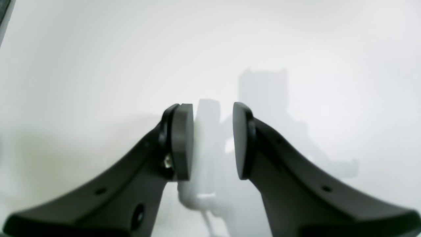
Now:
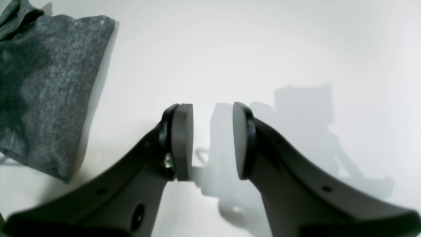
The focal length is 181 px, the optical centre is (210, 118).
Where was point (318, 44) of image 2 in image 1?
out of view
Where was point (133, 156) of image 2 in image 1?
on the gripper
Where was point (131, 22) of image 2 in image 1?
out of view
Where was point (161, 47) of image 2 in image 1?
out of view
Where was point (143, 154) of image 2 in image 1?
on the gripper
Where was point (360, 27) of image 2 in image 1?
out of view
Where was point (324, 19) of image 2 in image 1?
out of view
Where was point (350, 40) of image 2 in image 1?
out of view
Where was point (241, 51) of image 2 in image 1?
out of view
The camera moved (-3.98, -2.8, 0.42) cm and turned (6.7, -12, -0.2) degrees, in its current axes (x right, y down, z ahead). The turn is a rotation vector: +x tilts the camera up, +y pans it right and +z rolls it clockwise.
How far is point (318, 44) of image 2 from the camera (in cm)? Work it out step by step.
Same point in image 1: out of view, so can't triangulate
Depth: about 16.8 cm
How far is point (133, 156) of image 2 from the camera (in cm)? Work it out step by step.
Same point in image 1: it moves with the camera, so can't triangulate
Depth: about 7.4 cm
